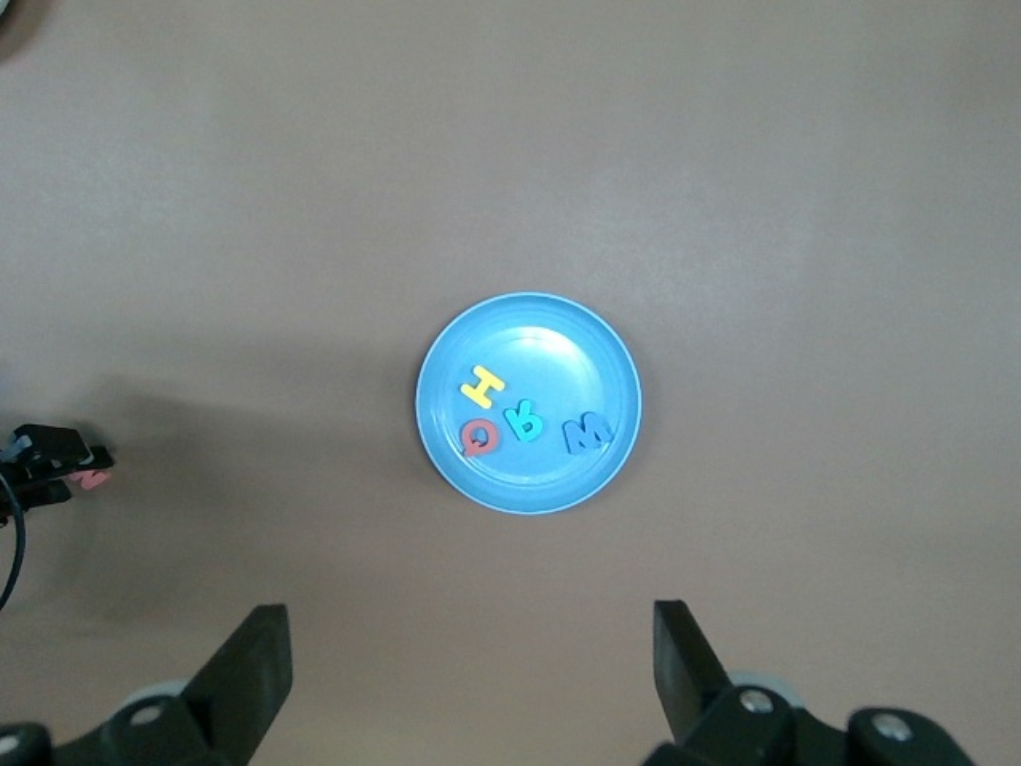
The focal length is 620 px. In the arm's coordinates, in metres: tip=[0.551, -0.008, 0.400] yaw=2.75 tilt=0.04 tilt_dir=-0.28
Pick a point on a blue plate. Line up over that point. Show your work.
Blue plate: pixel (530, 390)
Going straight down, the gripper lands at: (515, 398)
Offset right in the picture ≈ 0.013 m
Offset up in the picture ≈ 0.008 m
Picture right, in the arm's axes = (cos(yaw), sin(yaw)) = (cos(2.75), sin(2.75)) = (-0.924, 0.382)
Picture up, in the arm's axes = (-sin(yaw), cos(yaw)) = (-0.382, -0.924)
Move = offset right * picture right + offset up * picture up = 0.013 * (-0.924, 0.382) + 0.008 * (-0.382, -0.924) = (-0.015, -0.002) m
Goal = tip + move = (0.551, -0.008) + (-0.015, -0.002) = (0.536, -0.010) m
Distance to move = sqrt((-0.015)^2 + (-0.002)^2) = 0.015 m
Already lined up (within 0.02 m)? 0.015 < 0.02, so yes
